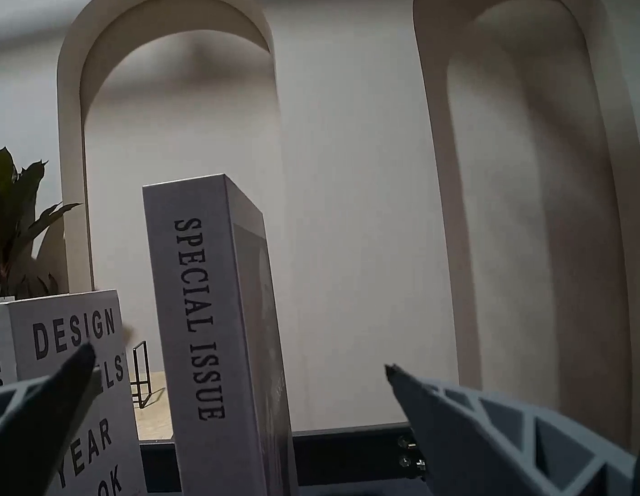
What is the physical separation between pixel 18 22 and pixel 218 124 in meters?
0.872

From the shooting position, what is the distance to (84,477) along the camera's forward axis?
255 mm

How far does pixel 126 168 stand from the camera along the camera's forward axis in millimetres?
1621

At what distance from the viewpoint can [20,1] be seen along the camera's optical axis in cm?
142.8

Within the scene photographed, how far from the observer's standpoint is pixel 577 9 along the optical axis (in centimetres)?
174.4

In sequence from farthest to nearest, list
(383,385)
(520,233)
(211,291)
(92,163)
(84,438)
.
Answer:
(520,233), (92,163), (383,385), (84,438), (211,291)

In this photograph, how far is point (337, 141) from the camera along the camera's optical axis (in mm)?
1499

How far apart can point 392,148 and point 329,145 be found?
0.692ft

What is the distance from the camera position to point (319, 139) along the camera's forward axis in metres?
1.495

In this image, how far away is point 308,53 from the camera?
1.508 m

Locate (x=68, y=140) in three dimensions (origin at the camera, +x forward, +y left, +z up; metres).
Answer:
(1.491, 0.919, 0.403)

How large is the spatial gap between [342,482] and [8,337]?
1.143 feet

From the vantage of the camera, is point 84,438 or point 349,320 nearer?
point 84,438

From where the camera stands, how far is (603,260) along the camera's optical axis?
1.741 metres

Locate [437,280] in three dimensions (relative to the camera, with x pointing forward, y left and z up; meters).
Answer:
(1.498, -0.388, -0.107)

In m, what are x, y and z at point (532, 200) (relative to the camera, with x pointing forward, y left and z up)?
(1.733, -0.812, 0.179)

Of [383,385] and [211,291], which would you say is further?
[383,385]

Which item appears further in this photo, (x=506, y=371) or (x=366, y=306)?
(x=506, y=371)

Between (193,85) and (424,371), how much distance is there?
4.402 feet

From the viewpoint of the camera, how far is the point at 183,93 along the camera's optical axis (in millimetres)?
1649

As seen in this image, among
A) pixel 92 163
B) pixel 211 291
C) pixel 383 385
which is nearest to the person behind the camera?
pixel 211 291

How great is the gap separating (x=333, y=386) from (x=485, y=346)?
622 mm

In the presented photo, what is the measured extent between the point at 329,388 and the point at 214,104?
3.692 ft
